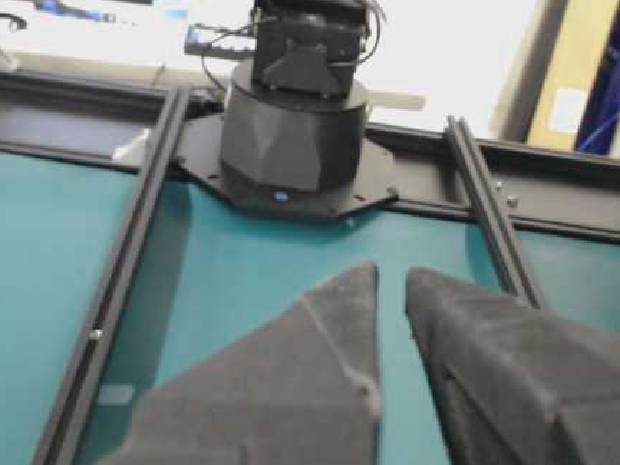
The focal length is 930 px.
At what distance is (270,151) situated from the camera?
0.79 meters

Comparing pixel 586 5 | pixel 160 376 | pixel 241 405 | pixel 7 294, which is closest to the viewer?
pixel 241 405

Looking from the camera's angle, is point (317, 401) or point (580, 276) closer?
point (317, 401)

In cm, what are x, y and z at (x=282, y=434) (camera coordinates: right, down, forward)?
(-0.2, 1.8, 8.1)

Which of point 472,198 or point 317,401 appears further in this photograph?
point 472,198

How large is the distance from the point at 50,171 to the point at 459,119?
43.4 cm

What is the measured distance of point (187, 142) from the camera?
0.86 meters

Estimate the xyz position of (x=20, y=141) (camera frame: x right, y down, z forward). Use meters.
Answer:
(-0.263, -0.083, 0.850)

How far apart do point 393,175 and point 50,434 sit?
18.83 inches

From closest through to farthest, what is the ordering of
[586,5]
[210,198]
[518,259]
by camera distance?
1. [518,259]
2. [210,198]
3. [586,5]

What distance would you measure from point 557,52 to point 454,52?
249 millimetres

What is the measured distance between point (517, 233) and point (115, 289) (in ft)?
1.31

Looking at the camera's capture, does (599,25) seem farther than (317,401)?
Yes

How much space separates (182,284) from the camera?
691 millimetres

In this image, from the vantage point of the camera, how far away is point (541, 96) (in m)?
2.30

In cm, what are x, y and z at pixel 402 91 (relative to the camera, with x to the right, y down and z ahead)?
(12.6, -19.3, 127.5)

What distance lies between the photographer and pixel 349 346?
0.10m

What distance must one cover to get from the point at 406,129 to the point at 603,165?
216 mm

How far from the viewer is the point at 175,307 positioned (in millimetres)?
665

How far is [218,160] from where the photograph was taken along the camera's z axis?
2.772ft

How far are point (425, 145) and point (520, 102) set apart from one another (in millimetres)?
1423

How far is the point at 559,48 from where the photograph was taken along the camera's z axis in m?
2.25

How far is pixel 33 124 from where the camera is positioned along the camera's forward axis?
0.89 meters
